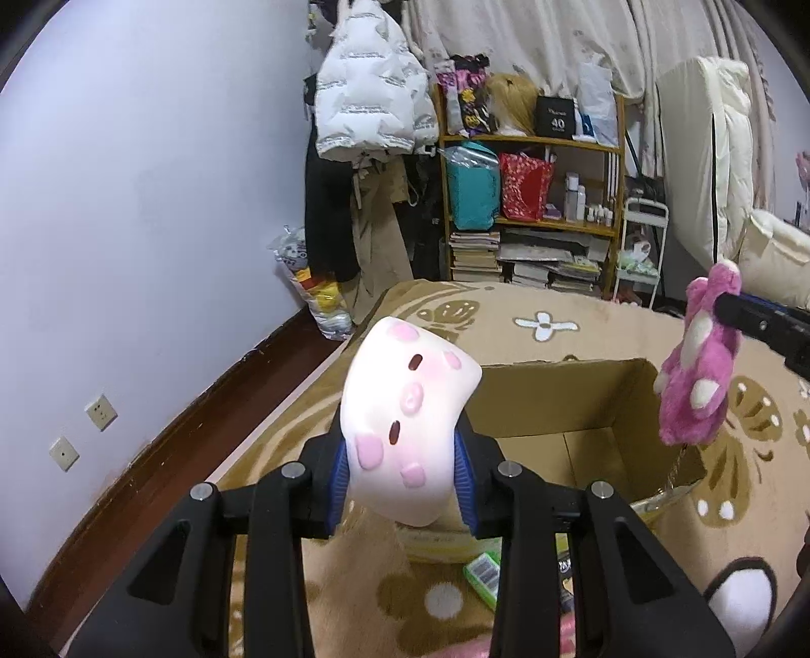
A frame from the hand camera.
Q1. Which is farther away in this picture, the open cardboard box at (581, 405) or the white-and-pink plush at (410, 420)? Answer in a sentence.
A1. The open cardboard box is the more distant one.

Q2. How much distance lies between the open cardboard box at (581, 405) and the white-and-pink plush at (410, 420), point to point? Tell me briefly.
A2. 26.4 centimeters or so.

Q3. Looking at the white-and-pink plush at (410, 420), how wide is it? Tell me briefly.
A3. 3.9 centimeters, roughly.

